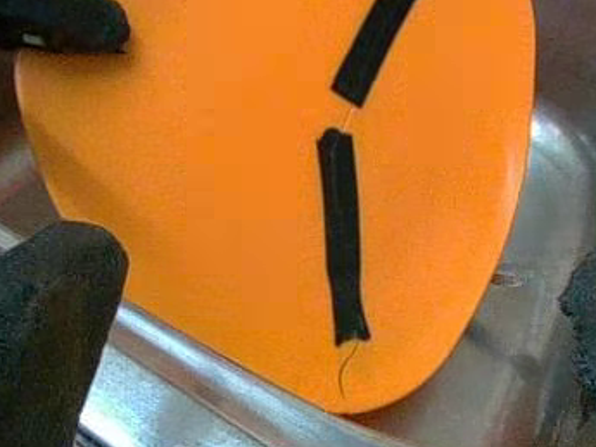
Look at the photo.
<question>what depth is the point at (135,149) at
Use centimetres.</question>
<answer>approximately 24.9 cm</answer>
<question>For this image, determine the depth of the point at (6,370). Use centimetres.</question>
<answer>approximately 6.8 cm</answer>
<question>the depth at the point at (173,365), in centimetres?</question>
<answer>approximately 15.3 cm</answer>
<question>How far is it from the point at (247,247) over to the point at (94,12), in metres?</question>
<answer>approximately 0.103 m</answer>
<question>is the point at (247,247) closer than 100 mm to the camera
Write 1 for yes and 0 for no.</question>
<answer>0</answer>
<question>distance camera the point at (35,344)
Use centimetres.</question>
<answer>approximately 7.4 cm</answer>
